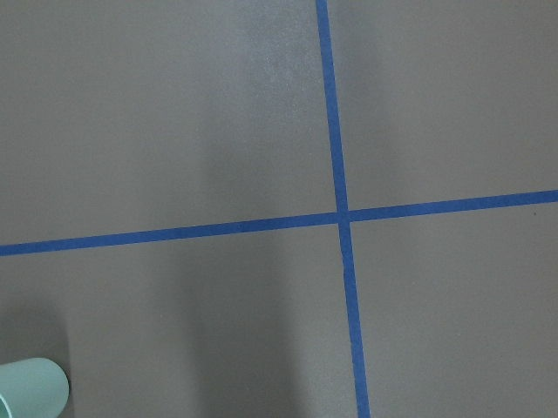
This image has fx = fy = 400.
[request] What's the distance from my viewpoint to pixel (170, 232)?
A) 14.4 in B) 26.7 in C) 7.7 in D) 4.1 in
[reply] A
[request] What's the distance from my viewpoint to pixel (417, 94)?
A) 14.0 in B) 29.2 in C) 9.7 in D) 20.2 in
[reply] A
[request] What's the distance from my viewpoint to pixel (306, 254)?
A) 6.8 in B) 13.9 in
[reply] B
[request] What's the distance from my viewpoint to pixel (468, 376)?
A) 13.3 in B) 139.6 in C) 63.8 in D) 29.1 in
[reply] A
[request] What's the distance from my viewpoint to pixel (155, 272)?
A) 14.3 in B) 6.5 in
[reply] A
[request] What's the distance from my viewpoint to pixel (78, 209)?
A) 27.9 in B) 14.7 in C) 4.1 in D) 7.7 in
[reply] B
